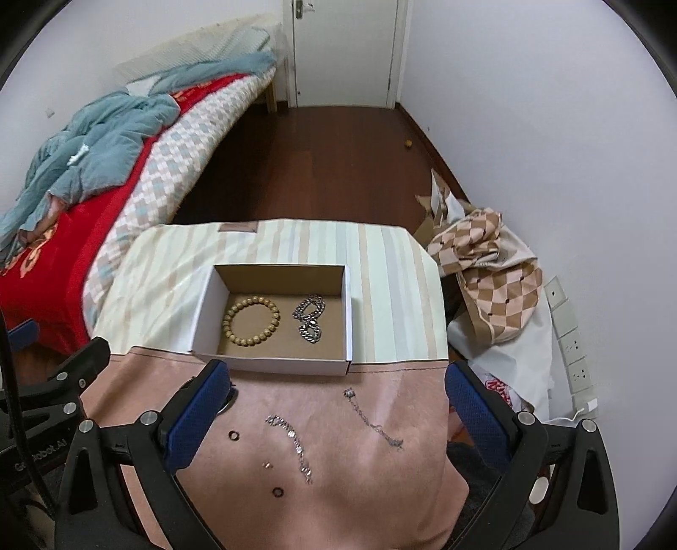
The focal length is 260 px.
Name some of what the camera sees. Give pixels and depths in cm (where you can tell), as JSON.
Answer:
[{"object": "silver chain", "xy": [310, 318]}, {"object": "wooden bead bracelet", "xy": [251, 322]}, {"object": "tiny stud", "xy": [267, 464], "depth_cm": 25.0}, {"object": "open cardboard box", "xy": [203, 315], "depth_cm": 28.7}]

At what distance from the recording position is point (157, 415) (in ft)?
0.20

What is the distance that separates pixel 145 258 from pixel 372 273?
422mm

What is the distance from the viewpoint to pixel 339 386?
30.8 centimetres

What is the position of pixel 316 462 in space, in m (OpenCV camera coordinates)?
(-0.024, 0.205, 0.256)

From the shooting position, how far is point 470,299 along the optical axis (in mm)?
615

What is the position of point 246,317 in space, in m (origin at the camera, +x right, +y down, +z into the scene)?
(-0.127, 0.042, 0.351)

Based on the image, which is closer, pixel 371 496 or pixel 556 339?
pixel 371 496

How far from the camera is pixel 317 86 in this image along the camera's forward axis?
1718mm

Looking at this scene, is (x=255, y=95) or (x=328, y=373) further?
(x=255, y=95)

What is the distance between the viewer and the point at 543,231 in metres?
0.63

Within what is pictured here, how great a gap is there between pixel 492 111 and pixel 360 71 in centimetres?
143.0

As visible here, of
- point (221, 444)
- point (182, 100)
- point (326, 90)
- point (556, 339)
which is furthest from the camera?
point (326, 90)

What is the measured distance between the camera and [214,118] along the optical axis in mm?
767

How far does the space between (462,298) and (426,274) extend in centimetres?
40.4

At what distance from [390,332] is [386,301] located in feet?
0.15

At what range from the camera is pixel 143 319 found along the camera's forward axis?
334mm

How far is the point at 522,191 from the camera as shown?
0.70 m
